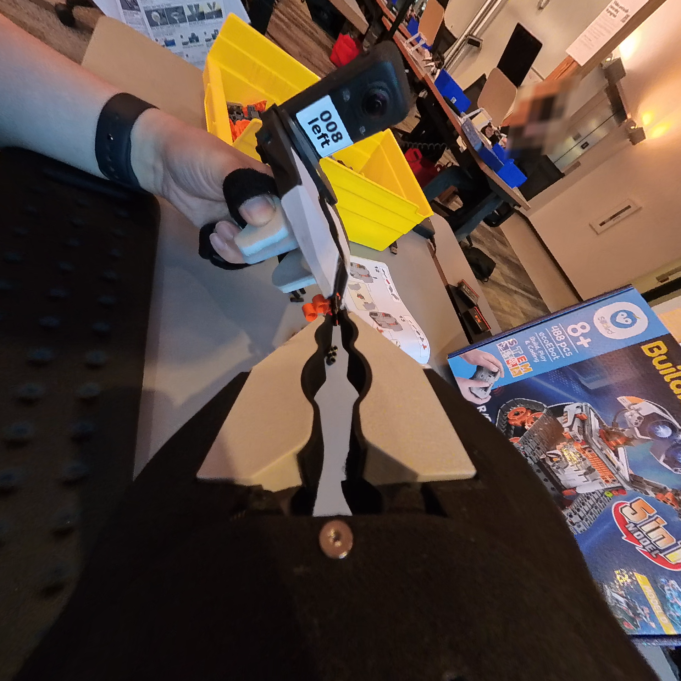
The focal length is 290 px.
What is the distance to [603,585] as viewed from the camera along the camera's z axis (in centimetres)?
28.7

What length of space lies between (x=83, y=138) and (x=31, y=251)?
94mm

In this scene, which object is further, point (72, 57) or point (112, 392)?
point (72, 57)

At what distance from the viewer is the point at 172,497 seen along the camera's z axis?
60 millimetres

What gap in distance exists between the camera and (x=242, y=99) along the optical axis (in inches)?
16.12

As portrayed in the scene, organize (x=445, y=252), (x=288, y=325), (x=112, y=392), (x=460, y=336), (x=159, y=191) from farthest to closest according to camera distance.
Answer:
1. (x=445, y=252)
2. (x=460, y=336)
3. (x=288, y=325)
4. (x=159, y=191)
5. (x=112, y=392)

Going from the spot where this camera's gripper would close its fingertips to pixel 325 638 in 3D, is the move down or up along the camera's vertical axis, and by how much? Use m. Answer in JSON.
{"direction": "down", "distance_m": 0.055}

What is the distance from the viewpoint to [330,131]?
0.224 metres

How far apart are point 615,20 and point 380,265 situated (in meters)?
3.646

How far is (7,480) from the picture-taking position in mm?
134

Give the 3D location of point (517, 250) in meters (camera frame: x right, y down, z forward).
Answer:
(2.977, -1.520, 4.811)

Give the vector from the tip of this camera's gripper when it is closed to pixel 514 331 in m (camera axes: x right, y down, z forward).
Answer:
(0.233, 0.001, 0.227)

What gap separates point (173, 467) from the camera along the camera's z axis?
0.066 meters

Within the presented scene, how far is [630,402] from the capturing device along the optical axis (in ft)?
1.014

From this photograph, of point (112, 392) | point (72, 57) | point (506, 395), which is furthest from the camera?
point (72, 57)

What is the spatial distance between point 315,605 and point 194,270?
283 millimetres

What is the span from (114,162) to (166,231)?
0.063 m

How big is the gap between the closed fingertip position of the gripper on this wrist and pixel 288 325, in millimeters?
159

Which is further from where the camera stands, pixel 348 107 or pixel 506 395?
pixel 506 395

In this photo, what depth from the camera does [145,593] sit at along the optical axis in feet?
0.144

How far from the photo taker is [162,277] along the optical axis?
24.8cm

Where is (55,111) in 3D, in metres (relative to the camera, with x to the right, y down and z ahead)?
(-0.199, -0.159, 0.199)

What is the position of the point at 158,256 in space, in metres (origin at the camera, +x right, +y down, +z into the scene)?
(-0.162, -0.074, 0.254)

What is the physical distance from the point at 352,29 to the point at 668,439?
19.660 feet

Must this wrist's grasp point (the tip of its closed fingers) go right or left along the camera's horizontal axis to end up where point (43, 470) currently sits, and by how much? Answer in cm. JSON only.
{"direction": "left", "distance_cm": 14.7}

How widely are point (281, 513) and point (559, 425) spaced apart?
38.9 cm

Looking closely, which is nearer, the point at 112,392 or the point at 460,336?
the point at 112,392
